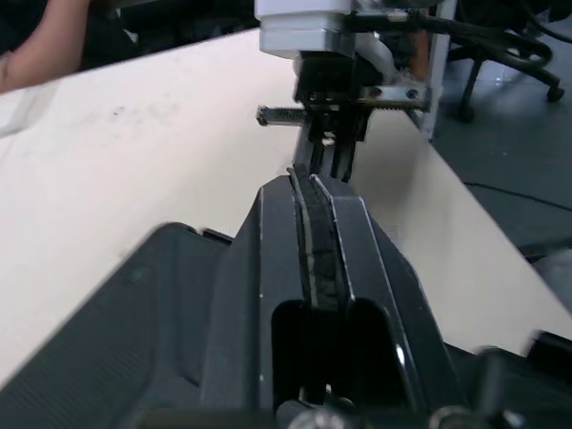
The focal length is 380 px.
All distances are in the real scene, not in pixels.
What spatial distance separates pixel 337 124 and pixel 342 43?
6.5 cm

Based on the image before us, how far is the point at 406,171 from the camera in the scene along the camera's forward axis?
0.32 m

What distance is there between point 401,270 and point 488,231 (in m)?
0.22

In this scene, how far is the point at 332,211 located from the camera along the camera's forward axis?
0.231 ft

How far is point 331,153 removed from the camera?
0.24 m

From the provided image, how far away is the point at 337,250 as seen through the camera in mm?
65

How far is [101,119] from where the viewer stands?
0.52m

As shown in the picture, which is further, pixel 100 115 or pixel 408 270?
pixel 100 115

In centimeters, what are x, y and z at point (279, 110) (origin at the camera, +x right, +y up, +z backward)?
(-0.5, 7.6, -27.0)

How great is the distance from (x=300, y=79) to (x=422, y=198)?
13.5 centimetres

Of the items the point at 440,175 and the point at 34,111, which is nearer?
the point at 440,175

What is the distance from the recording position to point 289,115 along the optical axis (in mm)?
264

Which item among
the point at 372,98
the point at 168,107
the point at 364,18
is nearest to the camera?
the point at 364,18

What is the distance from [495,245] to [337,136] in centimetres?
12.5

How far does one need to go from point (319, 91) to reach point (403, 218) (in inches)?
4.46

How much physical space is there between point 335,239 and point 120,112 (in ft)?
1.74

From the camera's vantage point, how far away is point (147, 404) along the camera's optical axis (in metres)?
0.15

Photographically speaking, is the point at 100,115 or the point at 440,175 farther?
the point at 100,115

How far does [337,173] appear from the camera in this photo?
0.24 meters

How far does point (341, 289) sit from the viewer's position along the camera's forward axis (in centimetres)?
6.0

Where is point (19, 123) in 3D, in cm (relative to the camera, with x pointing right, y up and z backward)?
(-40.9, 14.0, -57.1)

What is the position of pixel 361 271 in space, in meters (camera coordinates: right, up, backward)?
(0.012, -0.009, -0.061)

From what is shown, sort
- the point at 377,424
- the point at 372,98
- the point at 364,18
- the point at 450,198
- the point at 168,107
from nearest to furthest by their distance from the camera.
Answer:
the point at 377,424 < the point at 364,18 < the point at 372,98 < the point at 450,198 < the point at 168,107
